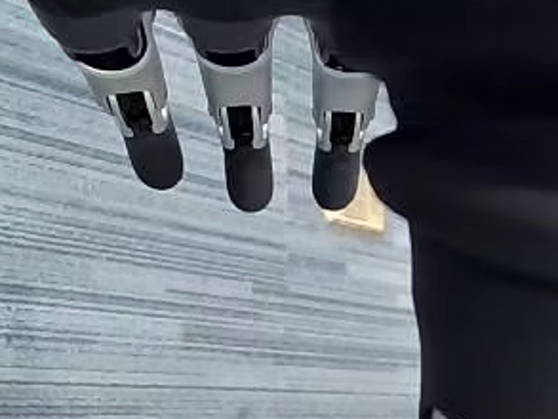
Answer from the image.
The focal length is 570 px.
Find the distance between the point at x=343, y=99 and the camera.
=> approximately 15.3 cm
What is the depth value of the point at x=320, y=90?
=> approximately 15.6 cm
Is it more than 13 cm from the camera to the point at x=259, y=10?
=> no
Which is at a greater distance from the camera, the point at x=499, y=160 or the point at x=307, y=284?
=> the point at x=307, y=284
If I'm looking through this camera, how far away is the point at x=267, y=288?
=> approximately 75.8 cm
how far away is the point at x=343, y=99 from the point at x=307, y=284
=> approximately 64.8 cm
